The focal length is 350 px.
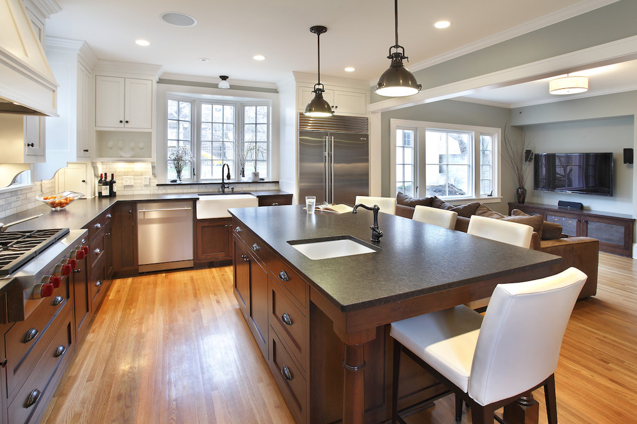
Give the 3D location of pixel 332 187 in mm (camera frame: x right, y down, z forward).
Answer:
(202, -352, 5078)

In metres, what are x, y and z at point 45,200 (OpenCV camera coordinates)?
(-2.44, -0.10, 3.12)

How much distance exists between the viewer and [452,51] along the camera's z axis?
12.5 ft

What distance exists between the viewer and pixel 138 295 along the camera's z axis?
361 cm

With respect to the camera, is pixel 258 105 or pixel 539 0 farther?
pixel 258 105

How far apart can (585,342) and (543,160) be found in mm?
5442

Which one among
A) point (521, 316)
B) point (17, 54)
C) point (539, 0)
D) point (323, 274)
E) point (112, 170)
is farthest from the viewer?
point (112, 170)

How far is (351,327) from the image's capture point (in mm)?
1139

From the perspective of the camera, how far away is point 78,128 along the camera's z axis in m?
3.60

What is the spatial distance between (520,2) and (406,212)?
232cm

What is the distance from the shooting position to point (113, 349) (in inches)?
98.9

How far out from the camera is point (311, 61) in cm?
429

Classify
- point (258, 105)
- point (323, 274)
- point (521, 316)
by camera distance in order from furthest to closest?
point (258, 105)
point (323, 274)
point (521, 316)

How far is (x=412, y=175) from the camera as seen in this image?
6316 millimetres

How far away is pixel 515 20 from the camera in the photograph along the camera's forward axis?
3.07 metres

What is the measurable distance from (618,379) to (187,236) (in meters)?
4.26

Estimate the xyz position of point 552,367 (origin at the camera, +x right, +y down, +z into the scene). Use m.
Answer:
(0.89, 0.59, 1.32)

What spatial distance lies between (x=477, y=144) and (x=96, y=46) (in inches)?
256

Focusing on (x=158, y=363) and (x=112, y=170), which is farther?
(x=112, y=170)

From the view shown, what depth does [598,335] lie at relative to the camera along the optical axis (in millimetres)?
2742

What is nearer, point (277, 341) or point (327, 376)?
point (327, 376)

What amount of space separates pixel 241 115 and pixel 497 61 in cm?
355

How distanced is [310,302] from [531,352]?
81 centimetres
